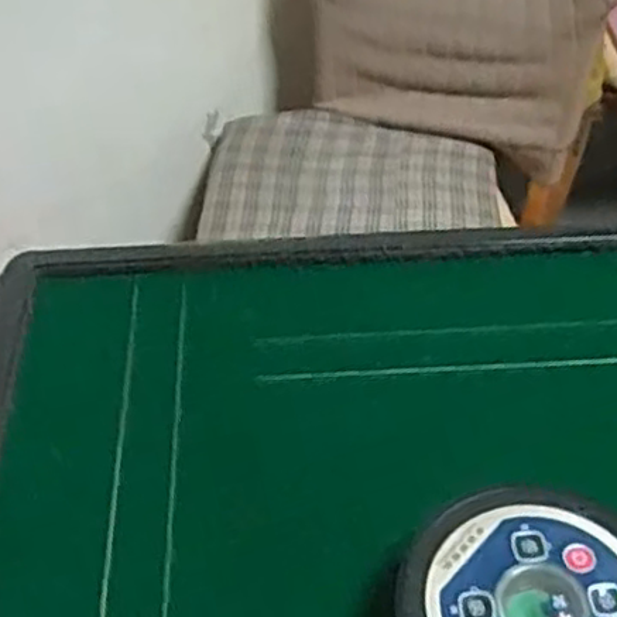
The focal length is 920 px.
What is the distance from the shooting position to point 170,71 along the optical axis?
4.456 feet

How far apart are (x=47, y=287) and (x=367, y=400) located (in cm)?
32.9

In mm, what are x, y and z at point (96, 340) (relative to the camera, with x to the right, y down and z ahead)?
(-197, 31, 860)

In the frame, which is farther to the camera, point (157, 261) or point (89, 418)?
point (157, 261)

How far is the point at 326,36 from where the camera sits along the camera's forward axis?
1325mm

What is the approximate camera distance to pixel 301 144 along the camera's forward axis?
1.337 meters

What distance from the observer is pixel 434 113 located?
1372mm

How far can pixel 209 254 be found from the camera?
3.085 ft

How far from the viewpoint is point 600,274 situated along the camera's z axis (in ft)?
2.947

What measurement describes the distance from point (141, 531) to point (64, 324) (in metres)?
0.208

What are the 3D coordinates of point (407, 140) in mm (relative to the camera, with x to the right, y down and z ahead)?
(144, -243, 1353)

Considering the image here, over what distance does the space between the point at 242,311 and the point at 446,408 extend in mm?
217

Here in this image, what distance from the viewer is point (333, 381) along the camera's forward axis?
0.843 meters

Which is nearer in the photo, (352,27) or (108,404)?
(108,404)

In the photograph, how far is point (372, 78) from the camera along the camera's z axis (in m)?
1.361

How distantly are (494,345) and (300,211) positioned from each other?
17.84 inches

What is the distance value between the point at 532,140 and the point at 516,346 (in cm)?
60.1

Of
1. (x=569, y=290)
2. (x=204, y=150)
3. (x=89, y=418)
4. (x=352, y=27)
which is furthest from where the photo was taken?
(x=204, y=150)

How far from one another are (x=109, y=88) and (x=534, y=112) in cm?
59.1

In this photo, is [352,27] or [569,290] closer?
[569,290]

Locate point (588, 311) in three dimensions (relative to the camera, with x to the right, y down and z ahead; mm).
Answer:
(265, 3, 869)

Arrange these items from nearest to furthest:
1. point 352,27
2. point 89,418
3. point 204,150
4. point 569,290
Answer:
1. point 89,418
2. point 569,290
3. point 352,27
4. point 204,150

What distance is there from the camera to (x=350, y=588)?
0.779 meters
